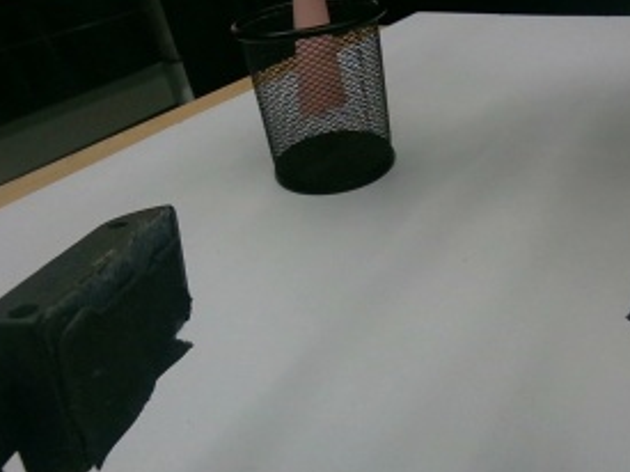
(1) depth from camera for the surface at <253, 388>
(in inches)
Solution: 8 in
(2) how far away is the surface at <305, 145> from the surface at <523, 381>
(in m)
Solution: 0.19 m
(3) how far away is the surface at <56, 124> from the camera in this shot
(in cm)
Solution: 168 cm
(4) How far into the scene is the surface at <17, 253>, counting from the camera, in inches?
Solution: 13 in
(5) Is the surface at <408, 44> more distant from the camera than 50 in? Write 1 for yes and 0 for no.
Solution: 0
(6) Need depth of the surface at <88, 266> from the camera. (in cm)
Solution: 8 cm
